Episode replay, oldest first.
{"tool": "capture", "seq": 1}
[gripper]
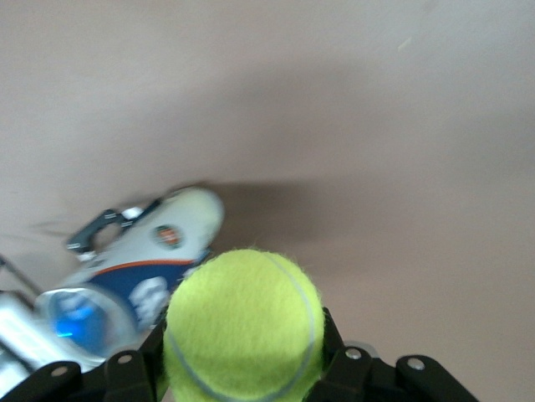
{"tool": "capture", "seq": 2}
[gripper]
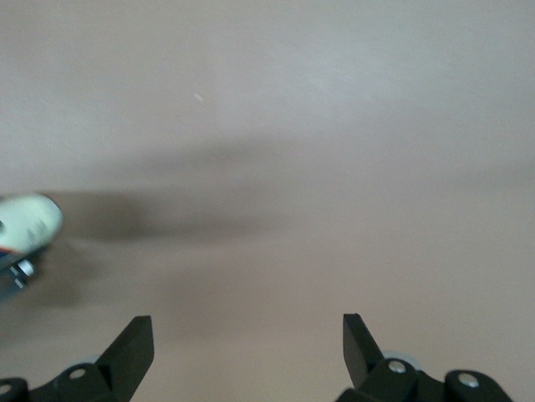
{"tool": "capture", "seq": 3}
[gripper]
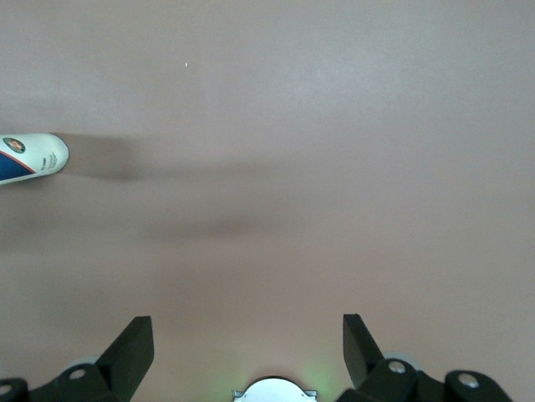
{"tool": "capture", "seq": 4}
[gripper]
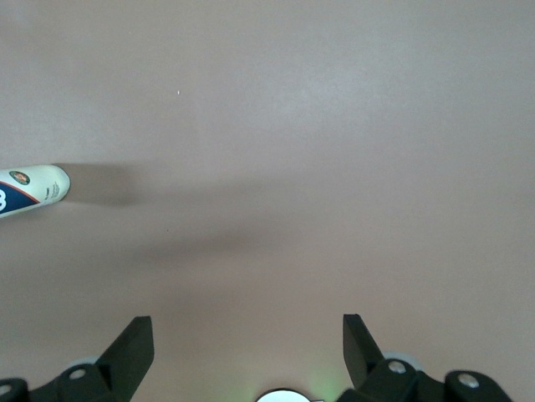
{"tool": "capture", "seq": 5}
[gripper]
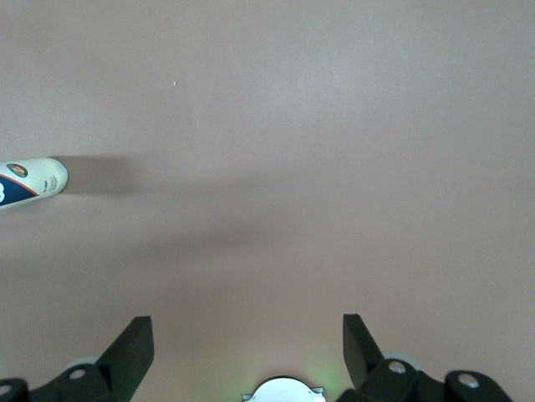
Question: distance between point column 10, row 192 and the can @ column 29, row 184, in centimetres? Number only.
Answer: 3.7

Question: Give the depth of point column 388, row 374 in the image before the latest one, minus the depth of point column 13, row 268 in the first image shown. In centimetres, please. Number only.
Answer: -44.7

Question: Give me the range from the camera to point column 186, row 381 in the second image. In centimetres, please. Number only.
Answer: 55.3

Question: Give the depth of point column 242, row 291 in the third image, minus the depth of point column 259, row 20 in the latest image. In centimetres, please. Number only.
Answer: 9.4

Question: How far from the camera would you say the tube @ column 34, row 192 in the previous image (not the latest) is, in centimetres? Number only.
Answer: 51.1

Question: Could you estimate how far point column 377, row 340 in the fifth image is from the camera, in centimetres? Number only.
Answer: 69.4

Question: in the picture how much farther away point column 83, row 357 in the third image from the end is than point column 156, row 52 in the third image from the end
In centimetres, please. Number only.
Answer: 16.2

